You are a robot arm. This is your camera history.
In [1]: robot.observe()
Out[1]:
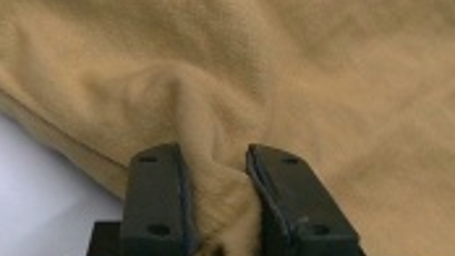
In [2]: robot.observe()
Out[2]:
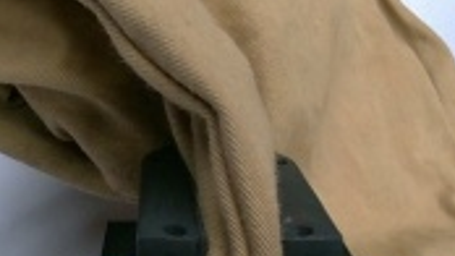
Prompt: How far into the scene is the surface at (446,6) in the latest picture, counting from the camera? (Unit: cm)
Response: 27 cm.

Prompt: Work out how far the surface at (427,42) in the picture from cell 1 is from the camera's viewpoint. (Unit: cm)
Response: 15 cm.

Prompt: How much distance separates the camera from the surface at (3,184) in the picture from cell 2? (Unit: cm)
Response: 15 cm.

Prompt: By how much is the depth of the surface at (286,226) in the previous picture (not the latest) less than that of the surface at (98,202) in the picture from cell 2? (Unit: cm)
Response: 8 cm.

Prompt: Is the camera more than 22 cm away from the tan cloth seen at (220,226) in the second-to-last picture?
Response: No.

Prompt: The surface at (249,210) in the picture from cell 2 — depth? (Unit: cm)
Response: 8 cm.

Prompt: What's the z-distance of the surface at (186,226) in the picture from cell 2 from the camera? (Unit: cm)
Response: 8 cm.

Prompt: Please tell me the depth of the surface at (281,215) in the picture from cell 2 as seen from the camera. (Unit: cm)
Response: 9 cm.

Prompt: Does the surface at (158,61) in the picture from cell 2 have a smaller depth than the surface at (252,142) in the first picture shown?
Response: Yes.

